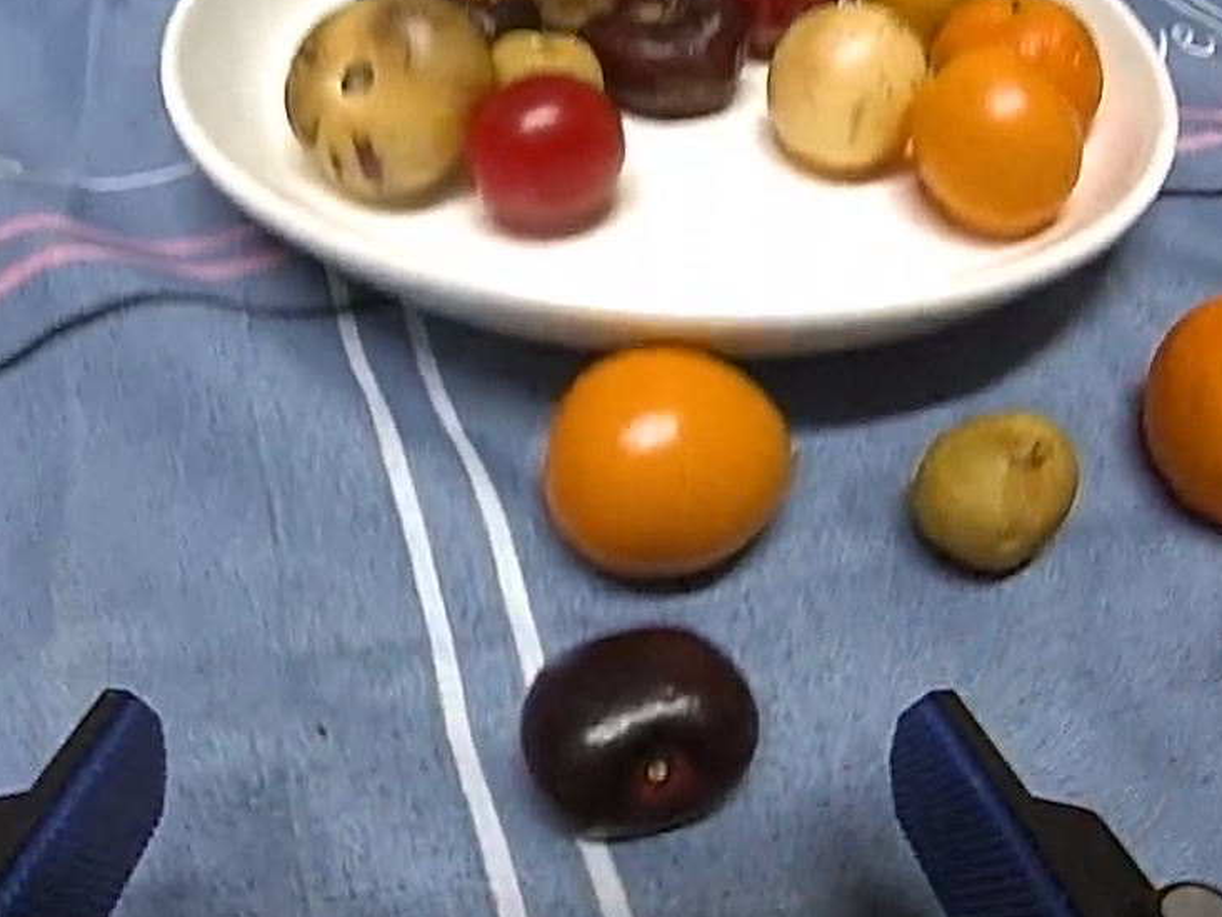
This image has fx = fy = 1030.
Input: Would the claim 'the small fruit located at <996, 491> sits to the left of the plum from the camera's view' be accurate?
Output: no
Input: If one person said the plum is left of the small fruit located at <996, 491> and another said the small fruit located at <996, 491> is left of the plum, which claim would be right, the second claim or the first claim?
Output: the first claim
